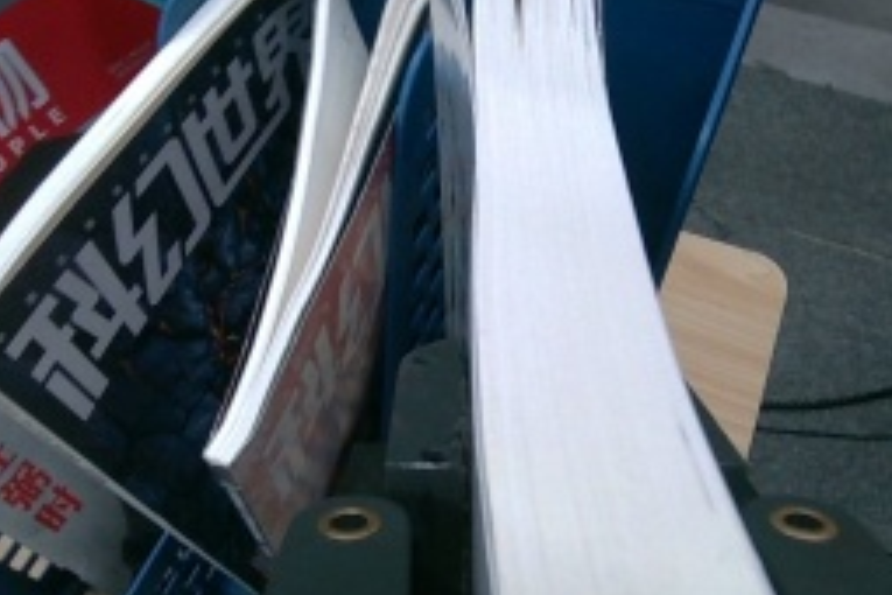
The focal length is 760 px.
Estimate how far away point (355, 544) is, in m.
0.072
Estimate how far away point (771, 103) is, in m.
1.402
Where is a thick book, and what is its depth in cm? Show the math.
Position in the image: (159, 320)
Edge pixels: (85, 466), (411, 28)
Apparent span = √((411 − 85)² + (466 − 28)²) = 546 px
Actual span ≈ 16.8 cm
Distance = focal length × actual span ÷ apparent span = 760 × 16.8 ÷ 546 = 23.4 cm
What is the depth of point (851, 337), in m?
1.162
